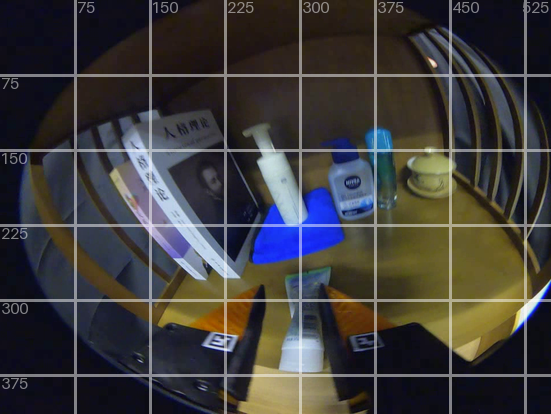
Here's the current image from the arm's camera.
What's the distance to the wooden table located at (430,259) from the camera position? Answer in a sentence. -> Seen from the camera, the wooden table located at (430,259) lies at a depth of 6.0 in.
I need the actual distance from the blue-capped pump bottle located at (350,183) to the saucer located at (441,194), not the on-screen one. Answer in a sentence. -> Between the blue-capped pump bottle located at (350,183) and the saucer located at (441,194), the distance is 6.1 in.
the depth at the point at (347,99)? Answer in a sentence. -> In this image, the depth of the point at (347,99) is roughly 9.6 in.
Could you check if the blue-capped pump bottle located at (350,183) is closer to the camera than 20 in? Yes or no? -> Yes
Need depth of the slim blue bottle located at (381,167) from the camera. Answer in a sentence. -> The distance between the lens and the slim blue bottle located at (381,167) is 8.5 in.
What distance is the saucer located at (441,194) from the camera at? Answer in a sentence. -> The saucer located at (441,194) has a depth from the camera of 7.9 in.
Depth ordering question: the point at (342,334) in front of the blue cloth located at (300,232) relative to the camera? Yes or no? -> Yes
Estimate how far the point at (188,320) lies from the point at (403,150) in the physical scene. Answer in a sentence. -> The actual distance between the point at (403,150) and the point at (188,320) is close to 18.9 in.
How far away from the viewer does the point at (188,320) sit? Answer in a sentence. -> The depth of the point at (188,320) is 8.1 in.
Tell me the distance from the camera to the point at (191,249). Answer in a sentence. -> The point at (191,249) has a depth from the camera of 10.3 in.
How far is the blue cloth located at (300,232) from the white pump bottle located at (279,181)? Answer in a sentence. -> In the real scene, the blue cloth located at (300,232) and the white pump bottle located at (279,181) are separated by 3.4 in, point to point.
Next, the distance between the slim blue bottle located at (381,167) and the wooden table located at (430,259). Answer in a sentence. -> The straight-line distance between the slim blue bottle located at (381,167) and the wooden table located at (430,259) is 5.9 in.
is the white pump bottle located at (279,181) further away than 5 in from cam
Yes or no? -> Yes
